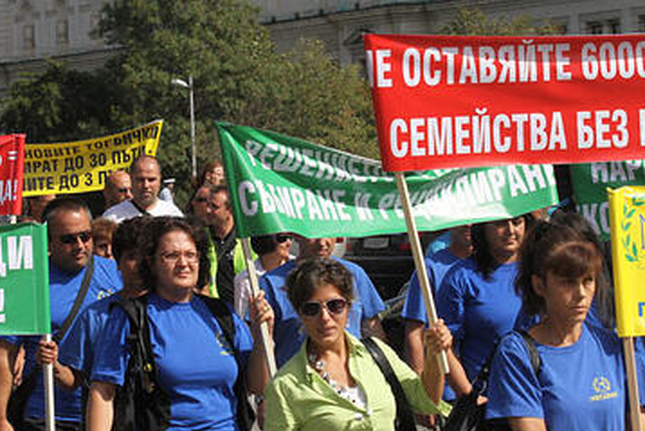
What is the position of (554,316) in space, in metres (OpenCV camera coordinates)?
(0.66, 0.29, 6.84)

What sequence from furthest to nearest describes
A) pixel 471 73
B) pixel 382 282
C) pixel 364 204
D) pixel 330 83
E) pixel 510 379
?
pixel 330 83, pixel 382 282, pixel 364 204, pixel 471 73, pixel 510 379

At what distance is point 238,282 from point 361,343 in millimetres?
3771

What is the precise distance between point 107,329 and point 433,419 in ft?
3.76

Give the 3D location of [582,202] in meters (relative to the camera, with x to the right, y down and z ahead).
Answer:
(1.17, -0.06, 10.72)

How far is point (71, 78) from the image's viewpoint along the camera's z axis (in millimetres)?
76229

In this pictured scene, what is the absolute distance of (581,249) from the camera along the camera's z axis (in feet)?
22.4

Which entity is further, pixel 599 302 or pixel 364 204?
pixel 364 204

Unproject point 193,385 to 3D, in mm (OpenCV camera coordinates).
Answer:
(-433, 569, 8004)

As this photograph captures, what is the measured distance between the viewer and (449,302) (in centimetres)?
967

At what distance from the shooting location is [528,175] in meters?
10.6

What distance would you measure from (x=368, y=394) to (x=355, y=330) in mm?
2357

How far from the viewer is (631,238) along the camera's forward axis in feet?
24.9

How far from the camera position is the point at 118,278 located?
10.2m

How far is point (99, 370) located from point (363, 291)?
7.31 feet

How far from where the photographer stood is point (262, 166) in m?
10.1

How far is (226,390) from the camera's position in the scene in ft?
26.6

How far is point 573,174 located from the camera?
10802 mm

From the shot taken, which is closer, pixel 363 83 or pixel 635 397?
pixel 635 397

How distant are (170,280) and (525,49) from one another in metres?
1.60

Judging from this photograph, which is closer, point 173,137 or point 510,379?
point 510,379

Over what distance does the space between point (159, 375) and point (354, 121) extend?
56.4 meters

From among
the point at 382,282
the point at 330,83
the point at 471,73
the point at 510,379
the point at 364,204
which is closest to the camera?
the point at 510,379
